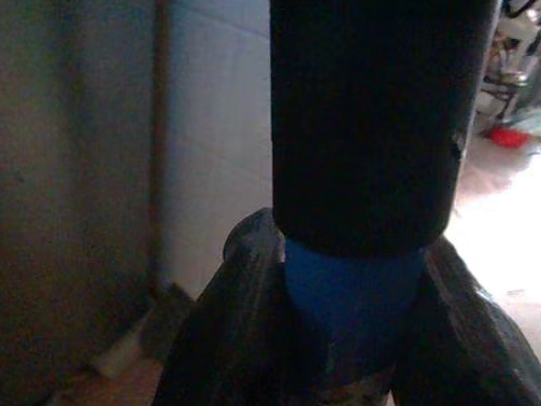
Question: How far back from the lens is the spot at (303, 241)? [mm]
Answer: 61

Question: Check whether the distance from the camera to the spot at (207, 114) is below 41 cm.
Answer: no

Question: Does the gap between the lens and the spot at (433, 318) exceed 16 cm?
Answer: no

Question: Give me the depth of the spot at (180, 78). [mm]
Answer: 835

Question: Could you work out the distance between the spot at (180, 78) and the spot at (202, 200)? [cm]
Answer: 24.6

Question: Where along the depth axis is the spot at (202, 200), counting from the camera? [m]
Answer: 0.920

